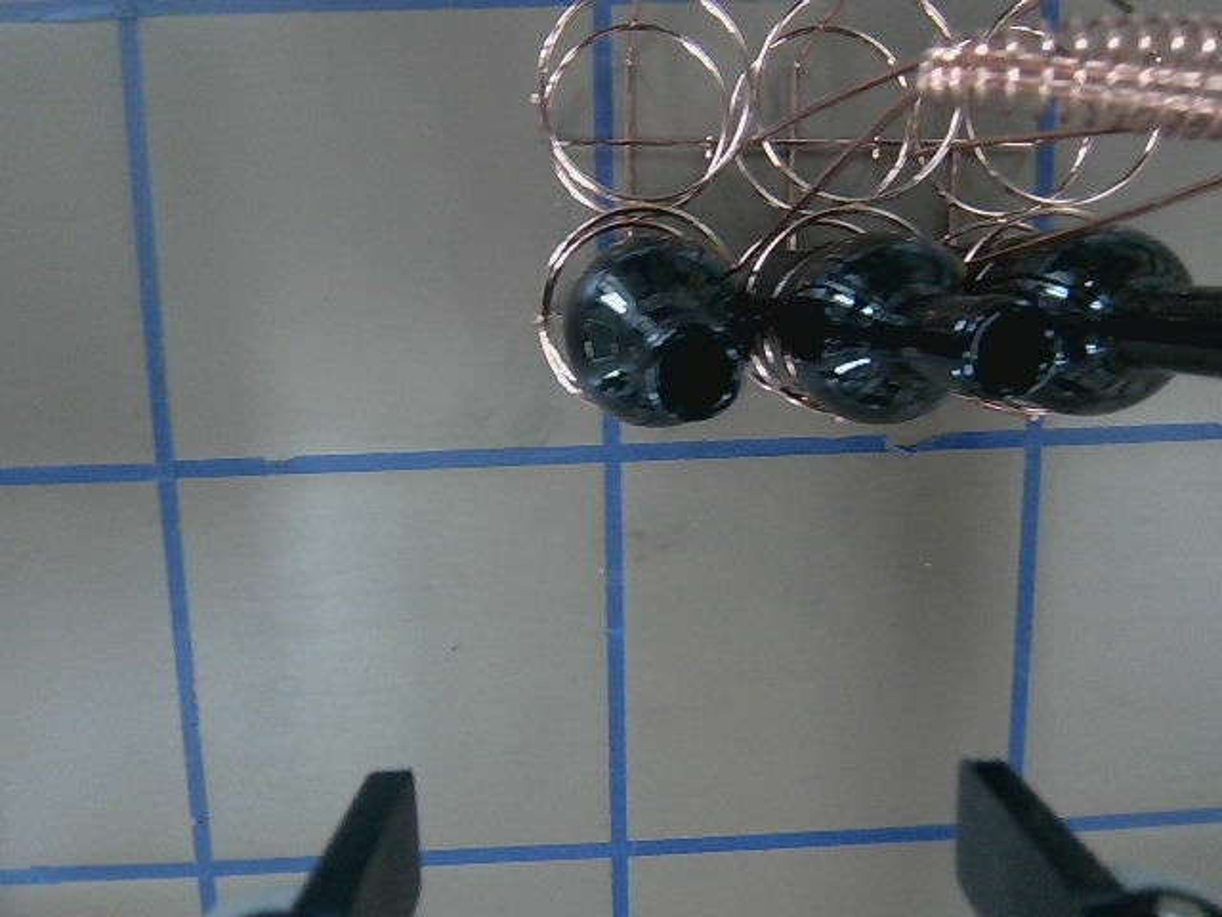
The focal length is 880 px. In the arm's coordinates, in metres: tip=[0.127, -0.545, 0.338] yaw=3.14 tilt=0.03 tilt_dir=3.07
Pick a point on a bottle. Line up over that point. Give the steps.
Bottle: at (1131, 316)
Going straight down, the gripper lands at: (622, 507)
Gap right in the image: about 0.166 m
Gap up in the image: about 0.090 m
Image right, in the arm's axes = (cos(yaw), sin(yaw)) = (cos(3.14), sin(3.14)) = (-1.000, 0.002)
Image up, in the arm's axes = (-sin(yaw), cos(yaw)) = (-0.002, -1.000)
Move = gap right * image right + gap up * image up = 0.166 * (-1.000, 0.002) + 0.090 * (-0.002, -1.000) = (-0.166, -0.090) m
Target = tip + move = (0.127, -0.545) + (-0.166, -0.090) = (-0.039, -0.635) m
Distance to move = sqrt((-0.166)^2 + (-0.090)^2) = 0.189 m
Lined up before the move (within 0.02 m)? 0.189 >= 0.02, so no
